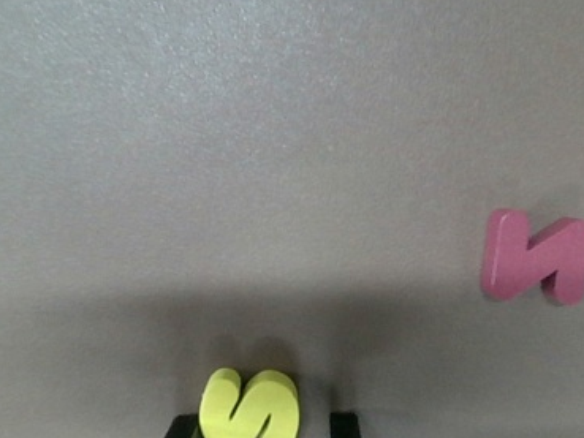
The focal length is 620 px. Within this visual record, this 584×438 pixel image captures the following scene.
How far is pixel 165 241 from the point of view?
153mm

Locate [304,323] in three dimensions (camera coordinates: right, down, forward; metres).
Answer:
(0.003, 0.027, 0.157)

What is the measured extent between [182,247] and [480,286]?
0.077m

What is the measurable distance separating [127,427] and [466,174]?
108 mm

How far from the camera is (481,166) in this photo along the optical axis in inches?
6.13

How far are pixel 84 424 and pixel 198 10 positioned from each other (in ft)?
0.353

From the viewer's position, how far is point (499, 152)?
156 millimetres

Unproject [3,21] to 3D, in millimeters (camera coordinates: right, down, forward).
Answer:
(-69, -47, 147)

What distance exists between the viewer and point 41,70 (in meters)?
0.149

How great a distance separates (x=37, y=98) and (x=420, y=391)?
0.398 feet

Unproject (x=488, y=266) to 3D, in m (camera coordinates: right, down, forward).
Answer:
(0.050, 0.012, 0.154)

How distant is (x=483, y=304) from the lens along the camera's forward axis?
0.159m

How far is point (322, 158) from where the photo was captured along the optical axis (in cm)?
15.4

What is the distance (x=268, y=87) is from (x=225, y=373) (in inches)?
2.83

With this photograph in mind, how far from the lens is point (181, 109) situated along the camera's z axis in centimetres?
15.1

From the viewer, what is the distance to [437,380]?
0.160 m

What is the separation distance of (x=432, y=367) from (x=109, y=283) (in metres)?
0.085

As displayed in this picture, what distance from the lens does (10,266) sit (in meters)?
0.152
